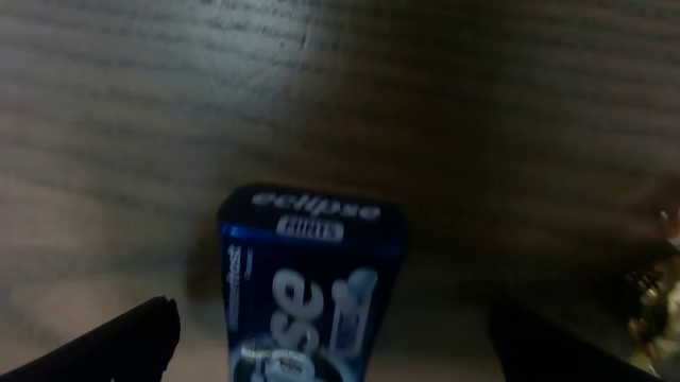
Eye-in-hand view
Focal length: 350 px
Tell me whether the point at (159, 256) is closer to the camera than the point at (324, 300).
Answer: no
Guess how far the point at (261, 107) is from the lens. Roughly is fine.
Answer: 0.08 meters
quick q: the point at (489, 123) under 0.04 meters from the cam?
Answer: no
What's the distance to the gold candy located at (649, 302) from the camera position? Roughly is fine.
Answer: 0.09 meters
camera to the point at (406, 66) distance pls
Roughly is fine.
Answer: 0.08 meters
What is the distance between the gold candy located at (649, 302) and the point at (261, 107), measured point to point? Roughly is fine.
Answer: 0.11 meters
